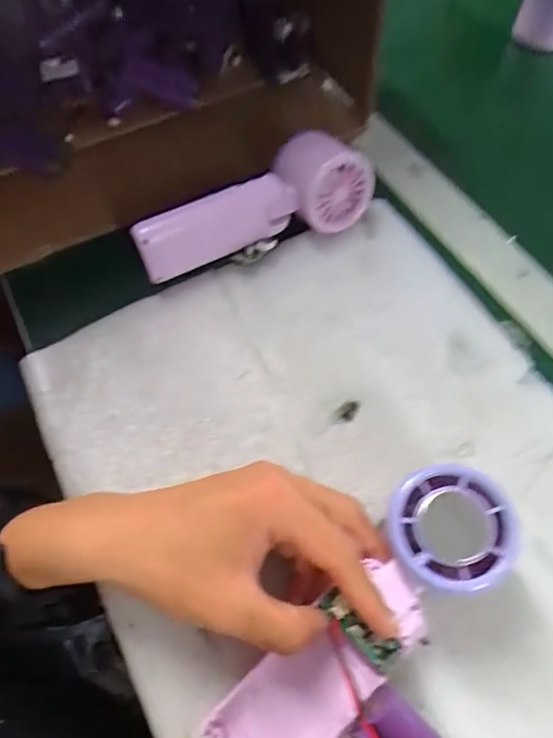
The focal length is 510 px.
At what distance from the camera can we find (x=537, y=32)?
1.696 ft

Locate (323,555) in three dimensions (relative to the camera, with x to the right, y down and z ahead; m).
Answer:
(0.020, 0.079, 0.215)

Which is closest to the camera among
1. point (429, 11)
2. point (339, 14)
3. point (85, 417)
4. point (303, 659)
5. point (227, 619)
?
point (227, 619)

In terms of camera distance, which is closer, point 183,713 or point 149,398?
point 183,713

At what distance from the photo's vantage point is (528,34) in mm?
522

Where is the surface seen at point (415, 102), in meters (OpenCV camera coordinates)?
(0.168, -0.324, 0.622)

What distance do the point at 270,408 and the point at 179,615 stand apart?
130 mm

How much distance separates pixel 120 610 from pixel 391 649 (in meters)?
0.135

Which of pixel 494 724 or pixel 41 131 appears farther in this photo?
pixel 41 131

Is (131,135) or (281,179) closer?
(281,179)

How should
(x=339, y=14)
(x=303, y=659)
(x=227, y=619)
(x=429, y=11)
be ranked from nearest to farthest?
(x=227, y=619), (x=303, y=659), (x=339, y=14), (x=429, y=11)

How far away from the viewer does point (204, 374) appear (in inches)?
12.54

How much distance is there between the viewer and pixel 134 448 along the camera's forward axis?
299 millimetres

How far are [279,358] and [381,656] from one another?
0.568 feet

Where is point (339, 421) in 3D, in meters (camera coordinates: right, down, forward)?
(0.038, 0.032, 0.310)

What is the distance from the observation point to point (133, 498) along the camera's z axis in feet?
0.795

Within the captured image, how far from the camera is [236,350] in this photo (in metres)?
0.329

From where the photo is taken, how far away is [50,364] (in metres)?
0.333

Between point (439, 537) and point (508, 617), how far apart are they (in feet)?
0.224

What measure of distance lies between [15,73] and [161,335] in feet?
0.820

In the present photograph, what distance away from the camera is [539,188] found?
80.1 centimetres

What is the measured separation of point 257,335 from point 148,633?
0.181 metres

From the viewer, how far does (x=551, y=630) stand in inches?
9.73
